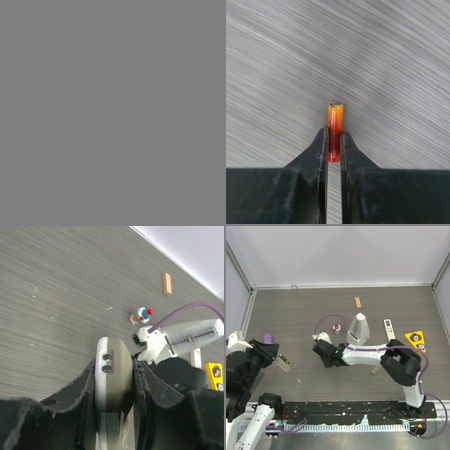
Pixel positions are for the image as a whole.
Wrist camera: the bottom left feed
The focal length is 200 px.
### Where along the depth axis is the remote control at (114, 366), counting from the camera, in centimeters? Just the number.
11.3

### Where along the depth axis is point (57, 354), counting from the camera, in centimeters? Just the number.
42.5

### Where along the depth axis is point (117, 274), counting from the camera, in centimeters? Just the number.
57.9

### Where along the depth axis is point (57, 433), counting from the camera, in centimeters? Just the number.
4.7

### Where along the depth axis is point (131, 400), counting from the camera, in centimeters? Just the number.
11.8

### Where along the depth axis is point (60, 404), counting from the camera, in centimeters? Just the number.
7.4

